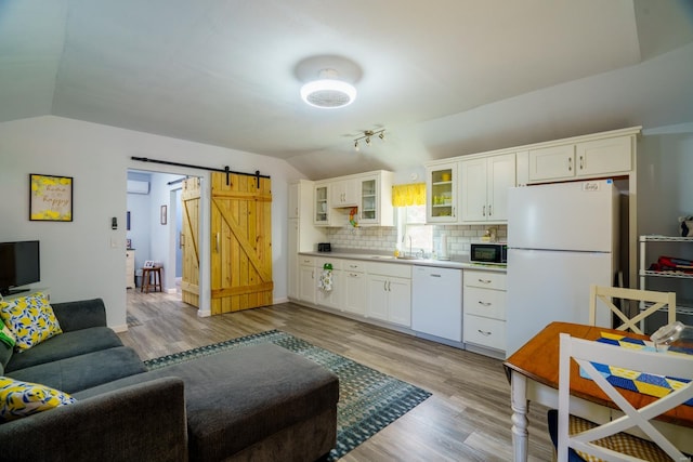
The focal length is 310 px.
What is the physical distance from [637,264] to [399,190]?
279 centimetres

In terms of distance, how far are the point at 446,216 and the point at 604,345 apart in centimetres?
297

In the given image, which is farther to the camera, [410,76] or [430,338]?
[430,338]

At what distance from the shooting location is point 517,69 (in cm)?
249

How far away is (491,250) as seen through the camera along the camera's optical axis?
3.59 meters

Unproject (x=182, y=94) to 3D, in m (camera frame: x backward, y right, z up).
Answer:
(-3.00, -1.58, 1.32)

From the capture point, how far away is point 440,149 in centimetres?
410

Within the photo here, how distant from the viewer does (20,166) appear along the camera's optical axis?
337 cm

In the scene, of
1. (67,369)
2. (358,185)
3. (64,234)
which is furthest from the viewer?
(358,185)

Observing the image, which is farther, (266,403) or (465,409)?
(465,409)

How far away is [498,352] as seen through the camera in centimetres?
325

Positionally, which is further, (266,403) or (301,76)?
(301,76)

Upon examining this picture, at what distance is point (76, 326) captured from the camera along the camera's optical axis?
8.70 ft

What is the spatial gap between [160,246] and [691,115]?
27.5 feet

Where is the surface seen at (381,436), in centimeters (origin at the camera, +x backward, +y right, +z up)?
(-204, 23, -135)

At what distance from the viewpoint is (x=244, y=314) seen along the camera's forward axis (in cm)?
491

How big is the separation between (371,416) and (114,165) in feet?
13.8

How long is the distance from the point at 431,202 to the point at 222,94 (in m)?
2.71

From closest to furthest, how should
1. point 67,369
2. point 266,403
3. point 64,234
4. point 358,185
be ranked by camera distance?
1. point 266,403
2. point 67,369
3. point 64,234
4. point 358,185

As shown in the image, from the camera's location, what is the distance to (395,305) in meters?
4.13

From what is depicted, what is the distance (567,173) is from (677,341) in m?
1.87

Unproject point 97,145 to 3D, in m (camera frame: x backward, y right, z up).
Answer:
(-3.86, -3.08, 1.06)

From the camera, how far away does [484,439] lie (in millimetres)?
1989
